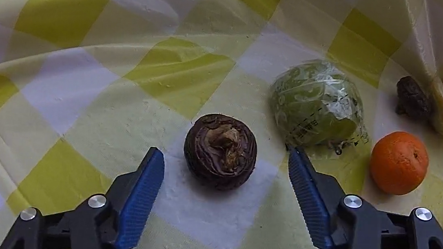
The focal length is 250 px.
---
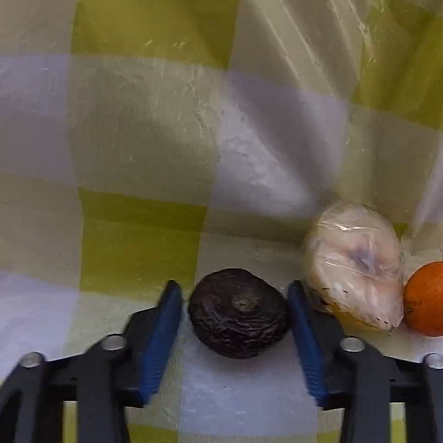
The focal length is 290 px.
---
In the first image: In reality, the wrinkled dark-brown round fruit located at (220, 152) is 1.4 inches wide.
